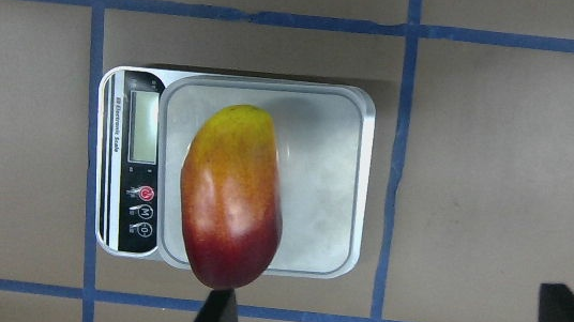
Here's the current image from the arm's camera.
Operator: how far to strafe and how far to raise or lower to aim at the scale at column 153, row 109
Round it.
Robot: left by 0.16 m / up by 0.04 m
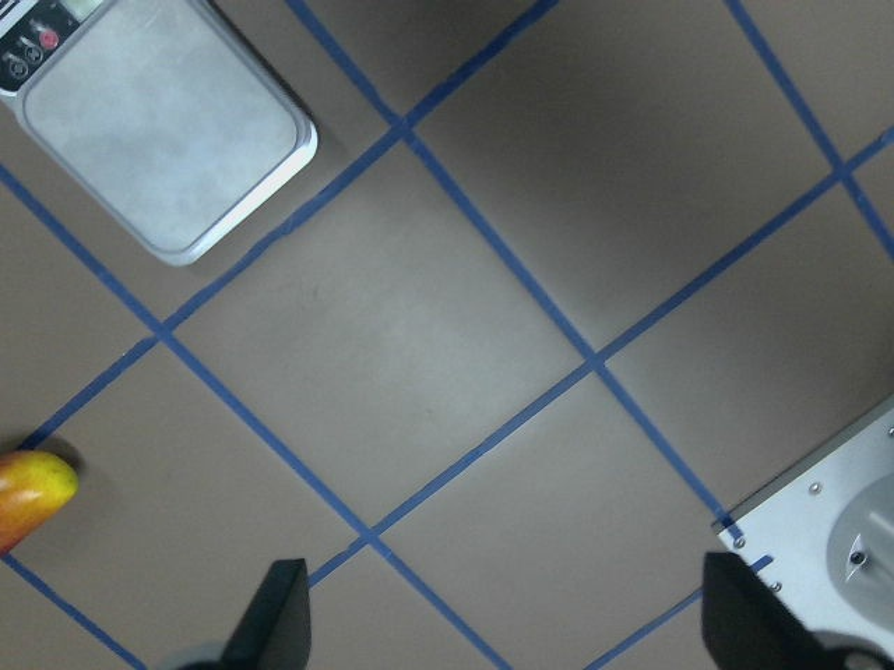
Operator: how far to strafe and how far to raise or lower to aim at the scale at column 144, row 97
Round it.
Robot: left by 0.21 m / up by 0.18 m
